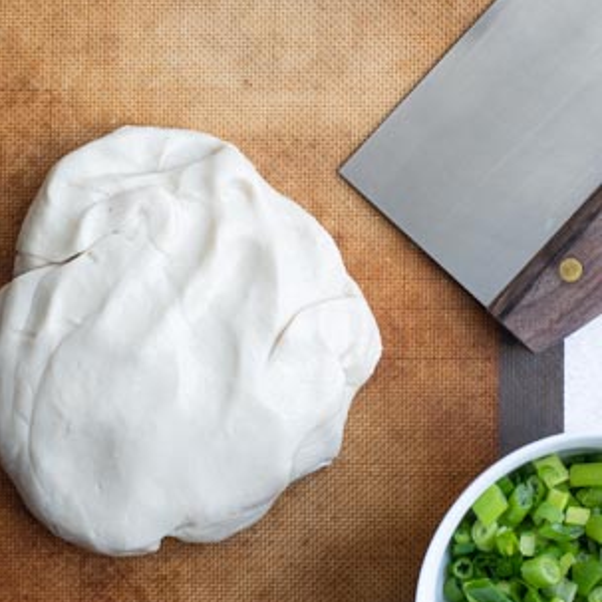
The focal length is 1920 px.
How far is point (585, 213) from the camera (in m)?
0.739
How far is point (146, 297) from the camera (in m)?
0.727
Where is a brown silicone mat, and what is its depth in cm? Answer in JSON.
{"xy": [255, 56], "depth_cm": 76.8}
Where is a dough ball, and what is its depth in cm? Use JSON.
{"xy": [167, 342], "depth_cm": 72.1}
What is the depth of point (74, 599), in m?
0.772
